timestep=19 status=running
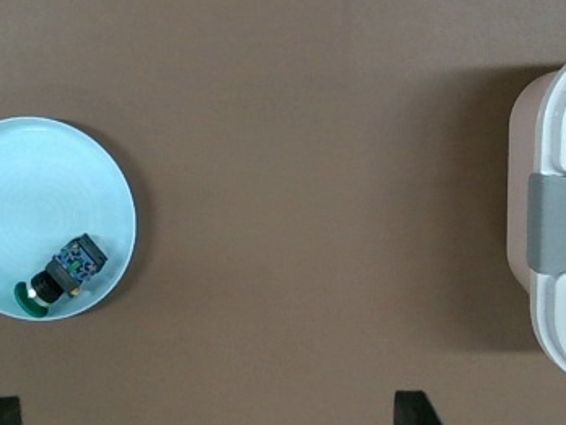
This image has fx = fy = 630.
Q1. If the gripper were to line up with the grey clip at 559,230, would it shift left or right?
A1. right

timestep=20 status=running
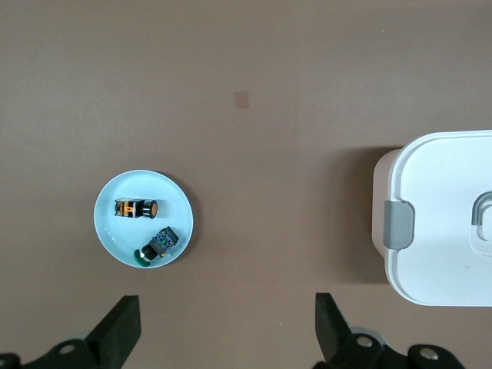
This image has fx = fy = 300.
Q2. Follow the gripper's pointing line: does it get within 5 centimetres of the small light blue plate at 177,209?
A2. no

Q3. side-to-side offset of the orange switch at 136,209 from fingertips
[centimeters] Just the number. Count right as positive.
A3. -18.7

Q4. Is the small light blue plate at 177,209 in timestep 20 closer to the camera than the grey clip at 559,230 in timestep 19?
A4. no

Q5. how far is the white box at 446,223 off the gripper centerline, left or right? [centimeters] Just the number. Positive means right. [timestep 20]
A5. +26.8

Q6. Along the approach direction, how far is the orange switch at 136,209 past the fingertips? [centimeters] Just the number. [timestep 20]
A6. 35.7

